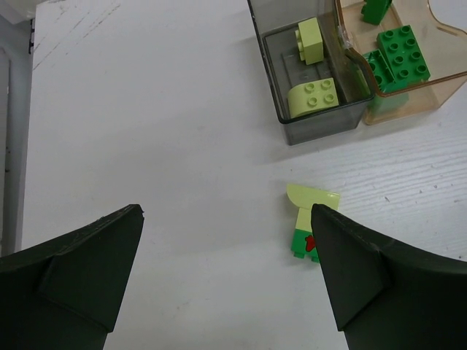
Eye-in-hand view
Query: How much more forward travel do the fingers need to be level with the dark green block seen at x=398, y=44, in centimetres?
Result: 20.3 centimeters.
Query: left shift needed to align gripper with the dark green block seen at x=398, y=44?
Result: No.
